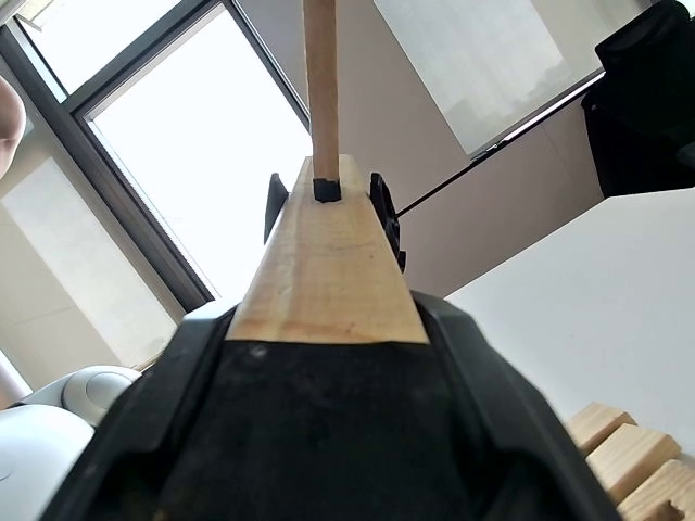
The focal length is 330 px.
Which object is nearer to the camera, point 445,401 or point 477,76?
point 445,401

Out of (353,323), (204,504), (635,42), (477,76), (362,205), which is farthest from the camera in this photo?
(477,76)

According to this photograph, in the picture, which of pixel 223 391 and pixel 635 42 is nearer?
pixel 223 391

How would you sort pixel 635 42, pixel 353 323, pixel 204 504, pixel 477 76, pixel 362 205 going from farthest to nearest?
pixel 477 76, pixel 635 42, pixel 362 205, pixel 353 323, pixel 204 504

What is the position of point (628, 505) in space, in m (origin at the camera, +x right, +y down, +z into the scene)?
(0.195, 0.153, 0.219)

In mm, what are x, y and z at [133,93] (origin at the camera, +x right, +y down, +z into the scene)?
(-898, -808, 1432)

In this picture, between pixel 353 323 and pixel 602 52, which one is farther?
pixel 602 52

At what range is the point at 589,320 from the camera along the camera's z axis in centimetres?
44.5

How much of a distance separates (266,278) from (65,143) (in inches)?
73.93

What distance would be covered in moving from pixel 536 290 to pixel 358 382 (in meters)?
0.637

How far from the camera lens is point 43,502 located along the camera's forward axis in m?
0.202

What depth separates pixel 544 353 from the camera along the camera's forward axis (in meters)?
0.442

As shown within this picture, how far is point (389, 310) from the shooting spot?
80mm

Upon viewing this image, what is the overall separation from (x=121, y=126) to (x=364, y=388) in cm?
183.5

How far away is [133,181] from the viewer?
4.844ft

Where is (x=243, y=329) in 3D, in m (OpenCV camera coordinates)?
(-0.022, 0.011, 0.075)

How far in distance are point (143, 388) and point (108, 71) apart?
1832mm

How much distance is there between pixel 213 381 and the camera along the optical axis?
2.54 inches

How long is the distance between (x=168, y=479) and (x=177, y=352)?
25mm

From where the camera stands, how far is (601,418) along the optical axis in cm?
27.6

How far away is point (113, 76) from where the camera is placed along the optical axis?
1.373m

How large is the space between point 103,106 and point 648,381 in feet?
6.355

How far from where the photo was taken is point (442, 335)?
0.073 metres
